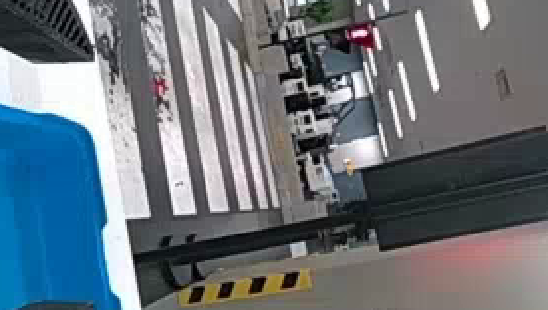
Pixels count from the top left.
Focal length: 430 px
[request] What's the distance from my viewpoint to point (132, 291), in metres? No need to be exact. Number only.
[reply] 0.6
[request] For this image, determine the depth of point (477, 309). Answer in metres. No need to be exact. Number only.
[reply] 2.2
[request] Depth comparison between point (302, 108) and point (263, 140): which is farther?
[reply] point (302, 108)
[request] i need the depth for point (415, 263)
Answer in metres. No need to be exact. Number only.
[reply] 2.3
